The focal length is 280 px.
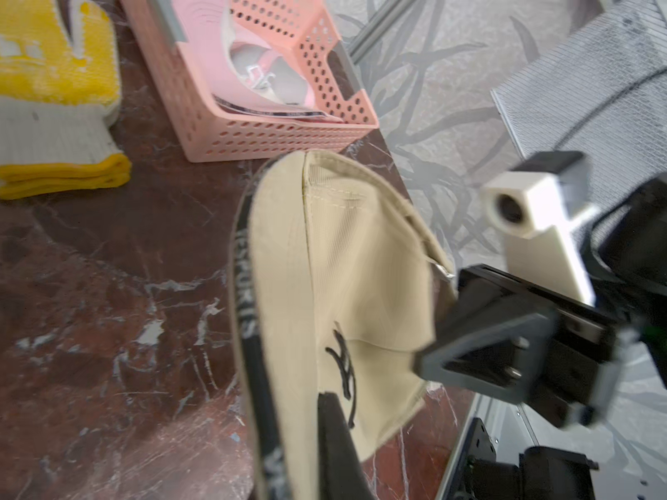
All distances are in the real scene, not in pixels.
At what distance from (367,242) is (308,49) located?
1.392ft

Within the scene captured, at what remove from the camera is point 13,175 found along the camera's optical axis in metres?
0.166

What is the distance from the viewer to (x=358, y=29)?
2.121 feet

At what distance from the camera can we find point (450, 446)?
0.446 meters

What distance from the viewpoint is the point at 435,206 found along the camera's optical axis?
68.9 centimetres

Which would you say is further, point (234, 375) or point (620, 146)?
point (620, 146)

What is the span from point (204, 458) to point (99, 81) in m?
0.305

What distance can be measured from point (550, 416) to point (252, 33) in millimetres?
506

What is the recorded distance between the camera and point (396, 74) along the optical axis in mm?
666

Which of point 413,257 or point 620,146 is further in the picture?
point 620,146

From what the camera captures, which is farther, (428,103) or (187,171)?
(428,103)

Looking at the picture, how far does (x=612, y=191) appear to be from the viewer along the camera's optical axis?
19.91 inches

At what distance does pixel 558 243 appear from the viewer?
0.175 meters

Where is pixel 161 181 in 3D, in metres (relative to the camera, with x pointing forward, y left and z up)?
(0.253, 0.163, 0.061)

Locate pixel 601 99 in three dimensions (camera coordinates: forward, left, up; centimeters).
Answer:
(48.5, -42.7, 22.6)

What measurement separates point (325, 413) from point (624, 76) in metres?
0.649

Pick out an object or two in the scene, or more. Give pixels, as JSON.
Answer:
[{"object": "beige fabric", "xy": [345, 281]}]

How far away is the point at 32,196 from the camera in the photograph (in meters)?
0.183
